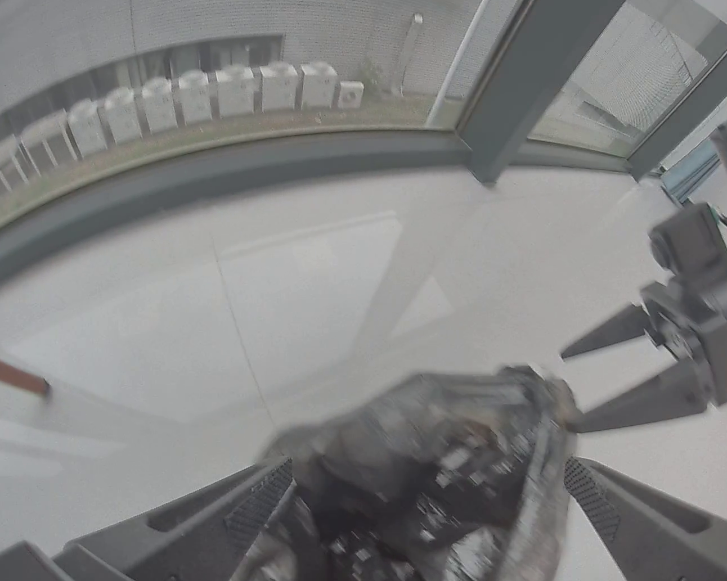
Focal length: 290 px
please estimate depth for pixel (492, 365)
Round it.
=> 44 cm, roughly.
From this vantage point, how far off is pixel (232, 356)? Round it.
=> 38 cm from the camera.
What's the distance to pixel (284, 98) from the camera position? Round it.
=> 49 cm or so.
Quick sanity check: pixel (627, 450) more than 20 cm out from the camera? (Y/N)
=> Y
